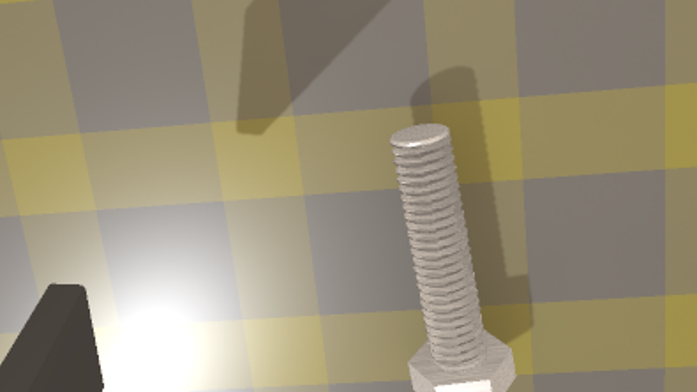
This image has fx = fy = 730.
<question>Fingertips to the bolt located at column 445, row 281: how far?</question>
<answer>~28mm.</answer>
